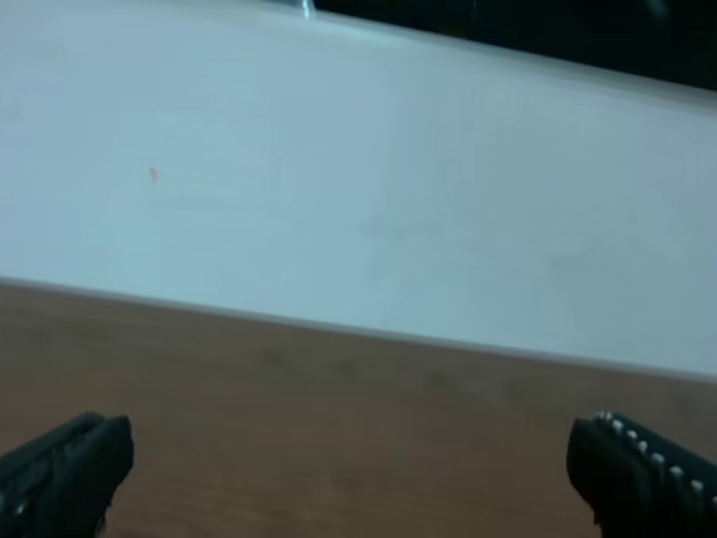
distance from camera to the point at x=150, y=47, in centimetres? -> 52.8cm
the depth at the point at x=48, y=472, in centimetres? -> 7.0cm
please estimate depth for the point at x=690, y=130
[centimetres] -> 59.3cm
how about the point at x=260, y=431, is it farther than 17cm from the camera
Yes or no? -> yes
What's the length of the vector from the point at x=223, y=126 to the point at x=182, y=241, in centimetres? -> 14.9cm
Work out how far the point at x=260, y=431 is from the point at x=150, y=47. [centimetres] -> 42.4cm
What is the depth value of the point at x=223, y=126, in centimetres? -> 55.9cm
